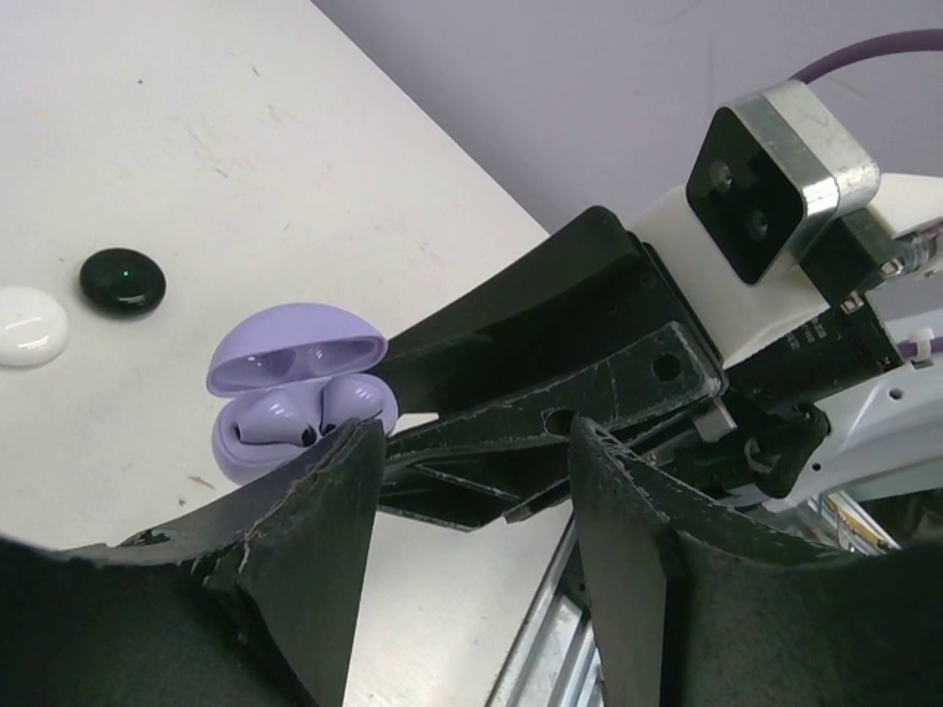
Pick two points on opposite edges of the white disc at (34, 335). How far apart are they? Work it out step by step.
Real size ~ 4.6 cm
Edge pixels: (34, 289), (34, 366)
Apparent size = 366 - 289 = 77 px
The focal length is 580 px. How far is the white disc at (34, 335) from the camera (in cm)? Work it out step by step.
Distance = focal length * real size / apparent size = 580 * 4.6 / 77 = 34.6 cm
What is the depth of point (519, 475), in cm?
19.4
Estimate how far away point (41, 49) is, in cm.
44.2
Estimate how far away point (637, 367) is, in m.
0.16
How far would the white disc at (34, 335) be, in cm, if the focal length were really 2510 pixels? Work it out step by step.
Distance = focal length * real size / apparent size = 2510 * 4.6 / 77 = 149.9 cm
